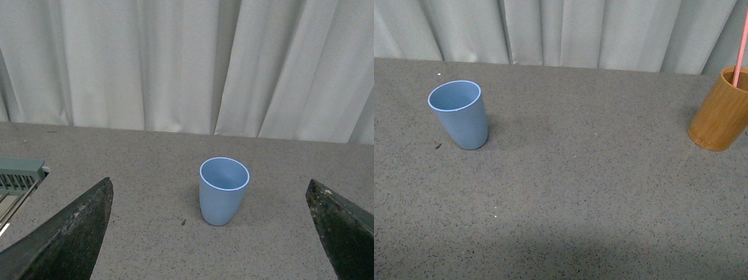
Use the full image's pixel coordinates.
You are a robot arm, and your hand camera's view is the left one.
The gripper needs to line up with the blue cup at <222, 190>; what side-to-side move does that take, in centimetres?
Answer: Right 4.4 centimetres.
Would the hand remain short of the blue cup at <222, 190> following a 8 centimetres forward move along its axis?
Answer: Yes.
